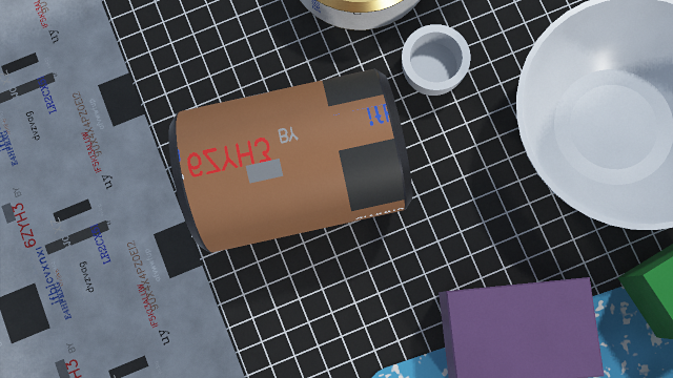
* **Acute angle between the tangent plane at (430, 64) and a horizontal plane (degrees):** 0
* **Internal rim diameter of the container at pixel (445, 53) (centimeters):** 3
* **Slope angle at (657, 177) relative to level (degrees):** 37
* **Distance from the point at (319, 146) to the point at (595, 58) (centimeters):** 18
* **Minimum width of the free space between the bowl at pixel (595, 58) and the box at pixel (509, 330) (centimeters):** 3
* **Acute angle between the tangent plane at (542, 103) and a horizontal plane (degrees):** 45
